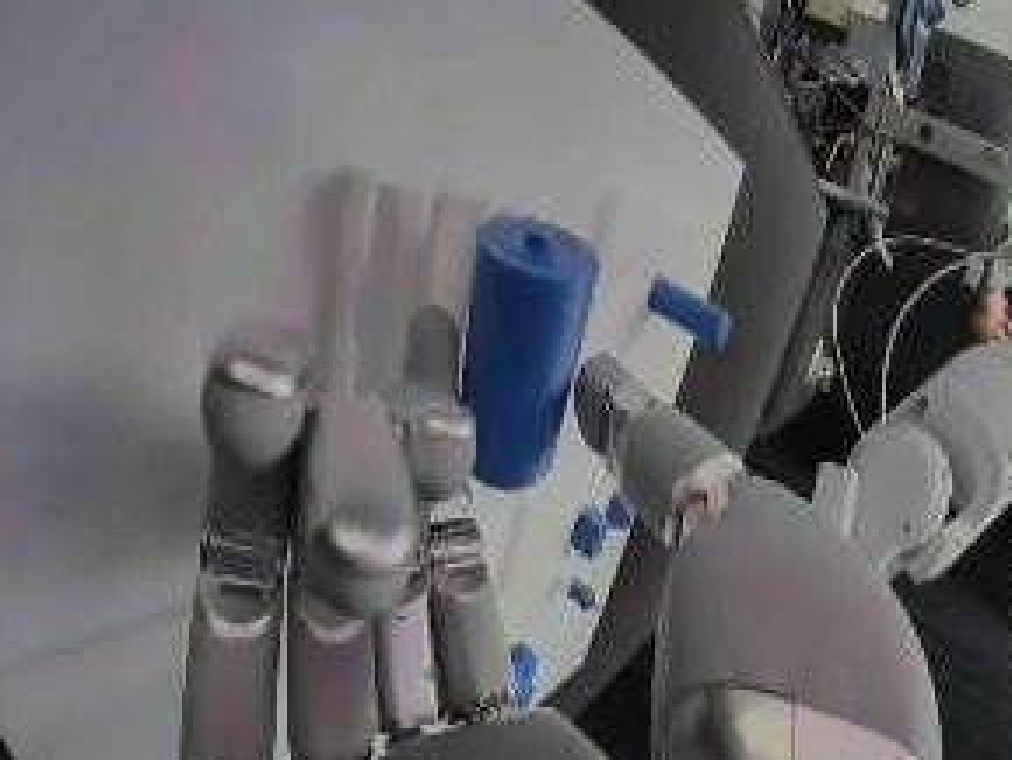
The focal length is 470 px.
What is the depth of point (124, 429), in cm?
9.0
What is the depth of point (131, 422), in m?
0.091
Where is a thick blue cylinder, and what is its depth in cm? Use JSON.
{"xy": [534, 285], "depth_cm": 11.2}
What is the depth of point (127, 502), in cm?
9.6
